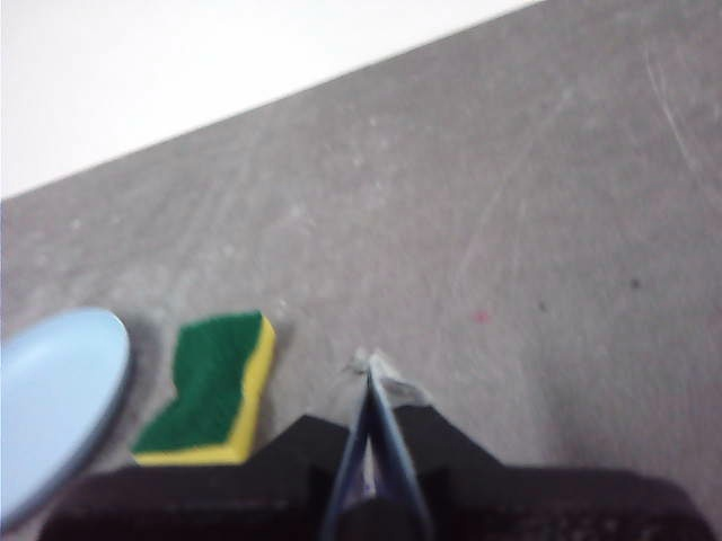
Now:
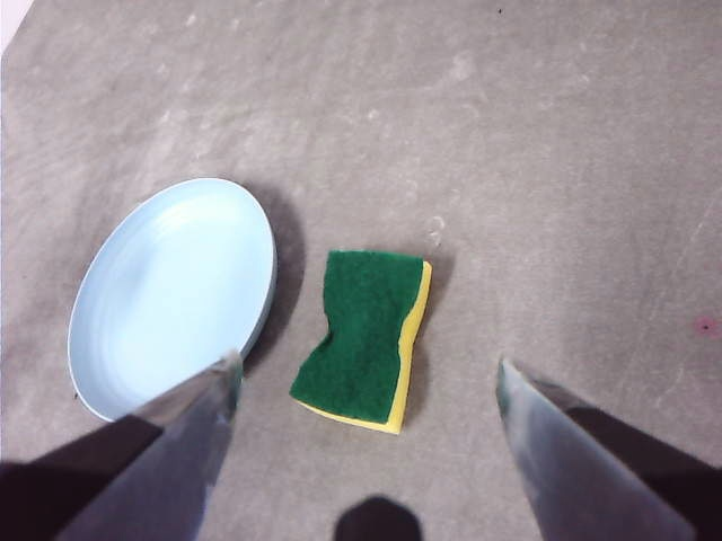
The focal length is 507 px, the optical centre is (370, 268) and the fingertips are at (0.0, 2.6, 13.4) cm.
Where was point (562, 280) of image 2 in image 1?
[378, 317]
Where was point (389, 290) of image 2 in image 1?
[232, 341]
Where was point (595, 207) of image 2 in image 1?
[396, 268]
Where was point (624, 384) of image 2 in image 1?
[430, 370]
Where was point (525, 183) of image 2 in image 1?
[346, 265]
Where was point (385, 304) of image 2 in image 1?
[228, 352]
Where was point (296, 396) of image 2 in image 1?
[135, 448]
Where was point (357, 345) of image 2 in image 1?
[201, 390]
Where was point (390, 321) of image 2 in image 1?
[233, 365]
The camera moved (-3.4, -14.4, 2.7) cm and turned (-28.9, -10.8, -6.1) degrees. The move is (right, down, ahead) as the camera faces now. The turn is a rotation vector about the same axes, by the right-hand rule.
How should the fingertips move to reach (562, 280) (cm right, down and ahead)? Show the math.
Match in image 1: (378, 317)
Lens distortion: small
Corrected for the turn = (378, 317) rotated by (28.9, 10.8, 6.1) degrees = (491, 53)
Disparity in y = 53 - 280 = -227 px
Pixels from centre = 53 - 268 = -215 px
Depth = (focal length * move down - pixels from centre * move ahead) / disparity = (507 * (-14.4) - (-215) * 2.7) / (-227) = (-7300.8 - (-580.5)) / (-227) = -6720.3 / (-227) = 29.6 cm
Right of the camera = (x - centre x) * depth / focal length = (562 - 370) * 29.6 / 507 = 11.2 cm
Down from the camera = (y - centre y) * depth / focal length = (280 - 268) * 29.6 / 507 = 0.7 cm
Offset = (right, down, depth) - fingertips = (11.2, 0.7, 29.6) - (0.0, 2.6, 13.4) = (11.2, -1.9, 16.2) cm
Is that point where the fingertips would close? no
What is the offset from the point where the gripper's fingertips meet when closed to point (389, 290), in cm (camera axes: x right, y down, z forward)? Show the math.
Match in image 1: (232, 341)
Lens distortion: small
Corrected for the turn = (232, 341) rotated by (28.9, 10.8, 6.1) degrees = (334, 67)
Disparity in y = 67 - 290 = -223 px
Pixels from centre = 67 - 268 = -201 px
Depth = (focal length * move down - pixels from centre * move ahead) / disparity = (507 * (-14.4) - (-201) * 2.7) / (-223) = (-7300.8 - (-542.7)) / (-223) = -6758.1 / (-223) = 30.3 cm
Right of the camera = (x - centre x) * depth / focal length = (389 - 370) * 30.3 / 507 = 1.1 cm
Down from the camera = (y - centre y) * depth / focal length = (290 - 268) * 30.3 / 507 = 1.3 cm
Offset = (right, down, depth) - fingertips = (1.1, 1.3, 30.3) - (0.0, 2.6, 13.4) = (1.1, -1.3, 16.9) cm
Is that point where the fingertips would close? no
